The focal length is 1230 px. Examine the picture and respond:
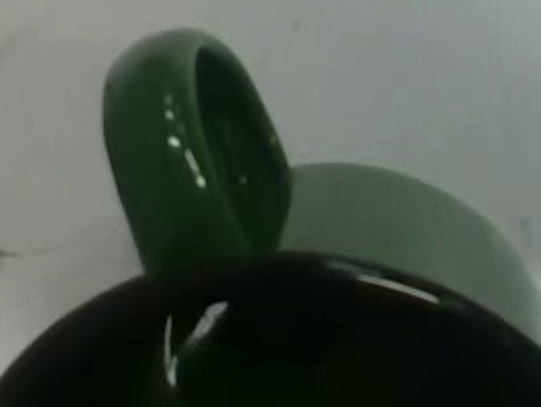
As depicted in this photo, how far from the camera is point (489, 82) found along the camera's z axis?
0.261 metres

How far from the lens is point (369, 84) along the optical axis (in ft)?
0.872

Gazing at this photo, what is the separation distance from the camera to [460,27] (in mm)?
261

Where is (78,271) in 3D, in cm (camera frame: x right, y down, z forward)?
(-4.3, 1.5, 28.0)

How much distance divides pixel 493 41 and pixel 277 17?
47 mm

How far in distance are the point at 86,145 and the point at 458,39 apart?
0.086 m

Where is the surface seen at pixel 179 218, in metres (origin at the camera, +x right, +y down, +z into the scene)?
(-0.011, 0.002, 0.148)

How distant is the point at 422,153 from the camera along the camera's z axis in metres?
0.264

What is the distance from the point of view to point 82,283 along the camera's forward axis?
28.0 centimetres

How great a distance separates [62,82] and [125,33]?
1.8 cm

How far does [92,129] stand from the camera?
27.8 centimetres

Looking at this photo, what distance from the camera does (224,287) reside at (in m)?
0.138

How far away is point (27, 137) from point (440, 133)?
3.64 inches

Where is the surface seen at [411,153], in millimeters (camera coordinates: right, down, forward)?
(31, -11, 265)

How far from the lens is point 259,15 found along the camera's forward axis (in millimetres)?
270

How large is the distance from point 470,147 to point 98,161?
0.083 m

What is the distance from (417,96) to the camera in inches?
10.38
